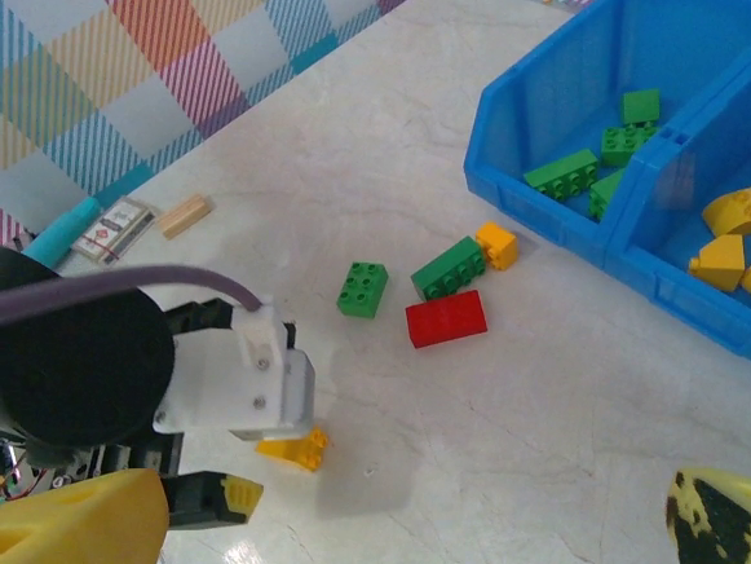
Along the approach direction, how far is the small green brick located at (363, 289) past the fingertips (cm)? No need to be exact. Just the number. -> 35
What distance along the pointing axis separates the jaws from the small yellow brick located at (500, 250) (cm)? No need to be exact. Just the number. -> 34
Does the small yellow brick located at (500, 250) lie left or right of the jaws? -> right
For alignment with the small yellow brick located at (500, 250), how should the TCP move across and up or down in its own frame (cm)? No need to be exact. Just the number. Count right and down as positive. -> [8, 8]
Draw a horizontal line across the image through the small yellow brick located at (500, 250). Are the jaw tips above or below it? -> below
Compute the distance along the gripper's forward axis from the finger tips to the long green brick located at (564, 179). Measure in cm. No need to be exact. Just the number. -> 39
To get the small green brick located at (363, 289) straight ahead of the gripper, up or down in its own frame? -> down
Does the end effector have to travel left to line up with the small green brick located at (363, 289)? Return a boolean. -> true
